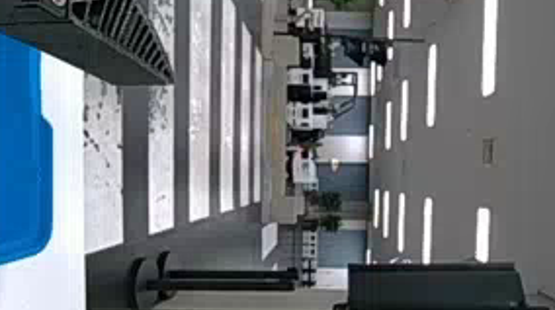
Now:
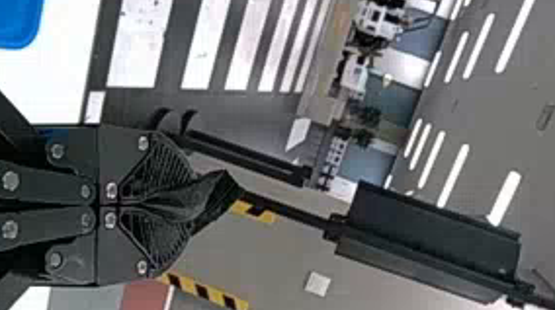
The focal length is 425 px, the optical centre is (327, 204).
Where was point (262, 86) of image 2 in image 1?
[224, 207]
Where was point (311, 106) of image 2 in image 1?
[273, 210]
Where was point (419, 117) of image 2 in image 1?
[375, 188]
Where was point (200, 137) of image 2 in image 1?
[179, 275]
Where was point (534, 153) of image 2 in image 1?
[492, 186]
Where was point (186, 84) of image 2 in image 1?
[153, 229]
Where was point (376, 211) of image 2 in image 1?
[373, 288]
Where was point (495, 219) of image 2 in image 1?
[483, 257]
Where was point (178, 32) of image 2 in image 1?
[134, 184]
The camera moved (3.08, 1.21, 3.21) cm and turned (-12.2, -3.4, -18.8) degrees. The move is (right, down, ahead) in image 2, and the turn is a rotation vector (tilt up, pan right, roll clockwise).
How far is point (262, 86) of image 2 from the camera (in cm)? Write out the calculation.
Match in image 1: (224, 207)
Lens distortion: small
Corrected for the turn = (224, 207) rotated by (12.2, 3.4, 18.8) degrees = (267, 87)
Parallax in x = 267 - 262 = 5 px, too small to triangulate
Estimated depth: about 402.2 cm
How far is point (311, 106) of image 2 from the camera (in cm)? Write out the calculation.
Match in image 1: (273, 210)
Lens distortion: small
Corrected for the turn = (273, 210) rotated by (12.2, 3.4, 18.8) degrees = (313, 106)
Parallax in x = 313 - 311 = 2 px, too small to triangulate
Estimated depth: about 655.3 cm
